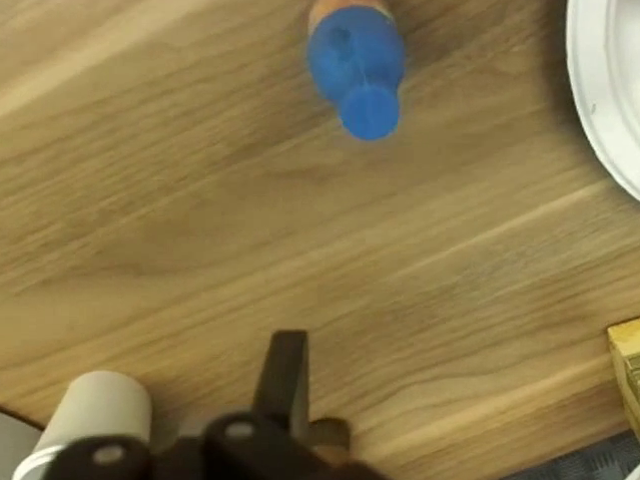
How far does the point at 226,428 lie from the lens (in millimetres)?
115

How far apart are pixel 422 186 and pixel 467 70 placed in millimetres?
58

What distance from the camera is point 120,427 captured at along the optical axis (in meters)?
0.364

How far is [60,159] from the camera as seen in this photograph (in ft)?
1.092

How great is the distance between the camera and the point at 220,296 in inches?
14.64

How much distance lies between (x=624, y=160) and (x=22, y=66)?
256 millimetres

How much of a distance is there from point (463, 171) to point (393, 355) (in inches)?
4.44

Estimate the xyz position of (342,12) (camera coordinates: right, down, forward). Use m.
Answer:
(0.008, -0.076, 0.246)

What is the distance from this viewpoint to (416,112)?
0.323m

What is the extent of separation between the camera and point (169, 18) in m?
0.302

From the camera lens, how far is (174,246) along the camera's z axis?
1.169 ft

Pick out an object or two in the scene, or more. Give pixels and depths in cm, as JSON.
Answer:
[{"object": "white plate", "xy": [631, 120], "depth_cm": 30.9}, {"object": "blue bottle", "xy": [359, 61], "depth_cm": 22.5}]

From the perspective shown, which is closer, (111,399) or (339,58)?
(339,58)

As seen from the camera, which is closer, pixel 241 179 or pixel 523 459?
pixel 241 179

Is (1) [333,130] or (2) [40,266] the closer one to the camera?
(1) [333,130]

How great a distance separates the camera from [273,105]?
0.321m

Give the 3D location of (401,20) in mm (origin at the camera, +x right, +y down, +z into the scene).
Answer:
(34, -90, 303)

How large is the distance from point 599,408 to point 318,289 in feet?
0.611
